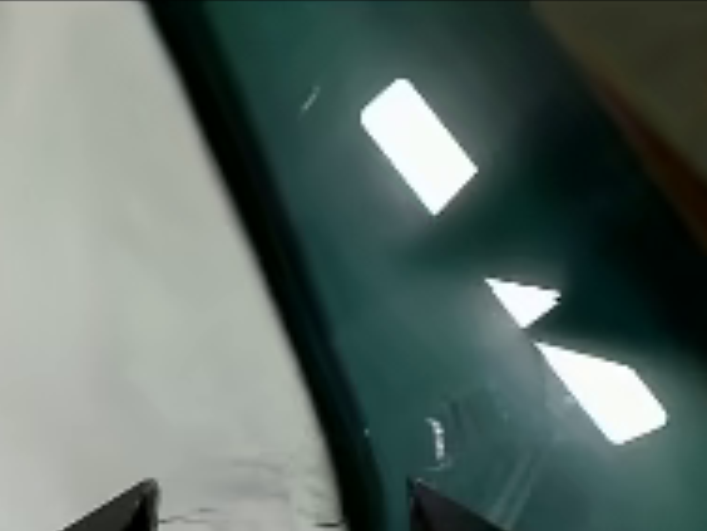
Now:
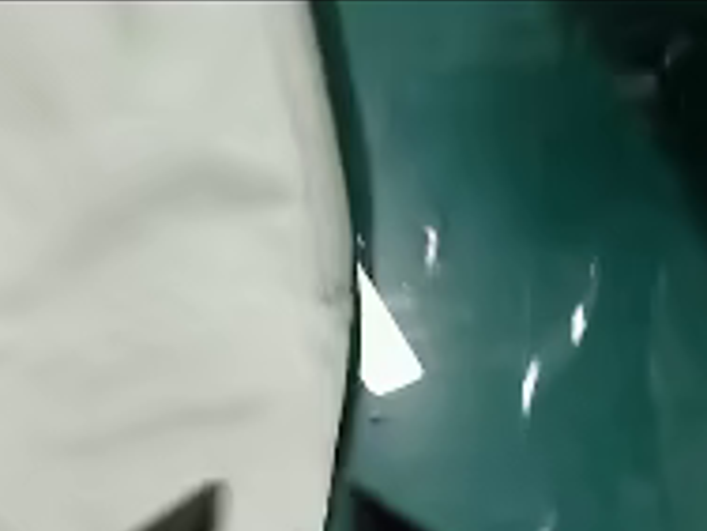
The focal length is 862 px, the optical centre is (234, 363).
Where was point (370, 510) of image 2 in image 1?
on the gripper
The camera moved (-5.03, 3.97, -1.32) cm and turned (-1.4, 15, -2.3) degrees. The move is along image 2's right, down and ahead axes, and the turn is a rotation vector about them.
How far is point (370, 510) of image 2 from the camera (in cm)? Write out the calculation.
In image 1: it moves with the camera, so can't triangulate
Depth ≈ 17.5 cm
